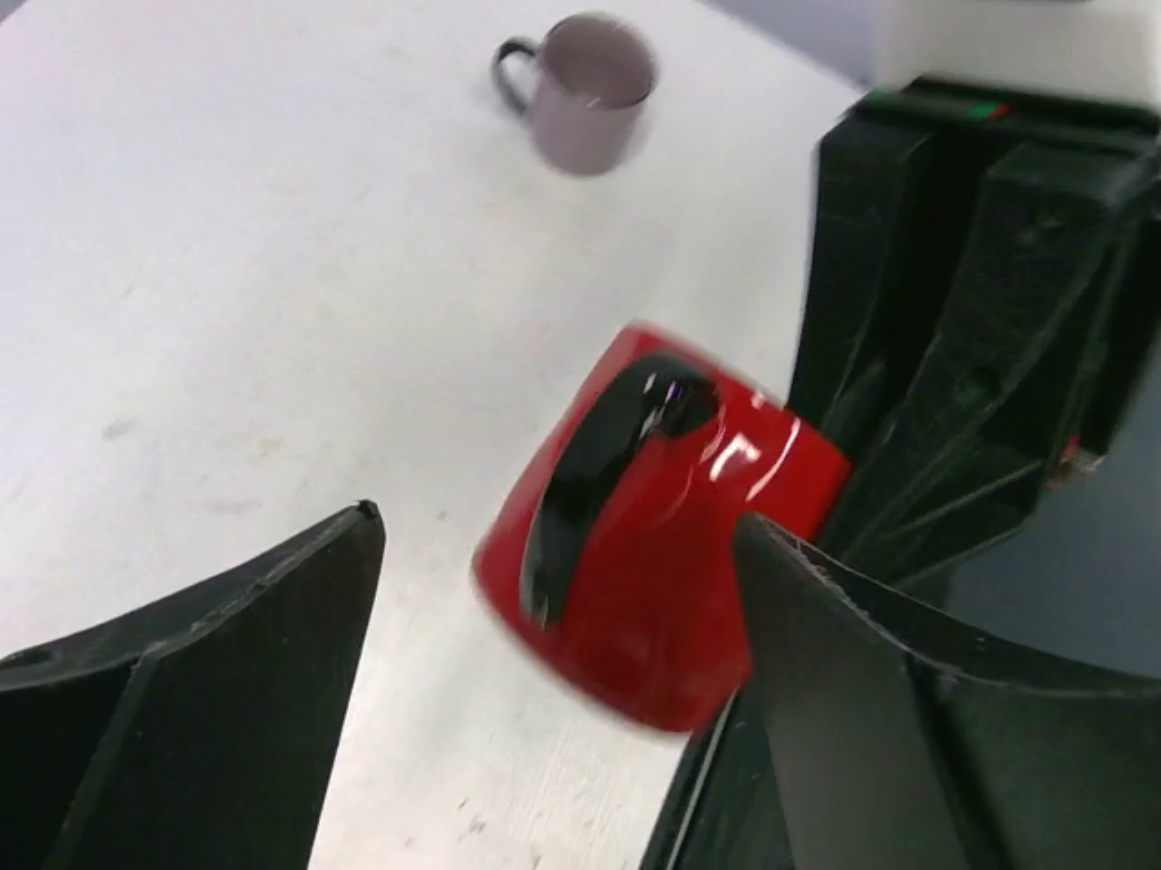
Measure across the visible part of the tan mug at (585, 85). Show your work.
Physical size ~ 10.7 cm
Endpoints: (530, 124), (645, 45)
Apparent size = sqrt((645 - 530)**2 + (124 - 45)**2) = 140 px
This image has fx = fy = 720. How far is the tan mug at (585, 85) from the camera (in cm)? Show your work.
Depth = focal length * physical size / apparent size = 720 * 10.7 / 140 = 55.0 cm
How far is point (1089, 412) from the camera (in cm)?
17.5
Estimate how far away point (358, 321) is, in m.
0.525
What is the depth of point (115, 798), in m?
0.068
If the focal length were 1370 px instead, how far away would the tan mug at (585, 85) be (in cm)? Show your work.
Depth = focal length * physical size / apparent size = 1370 * 10.7 / 140 = 104.7 cm
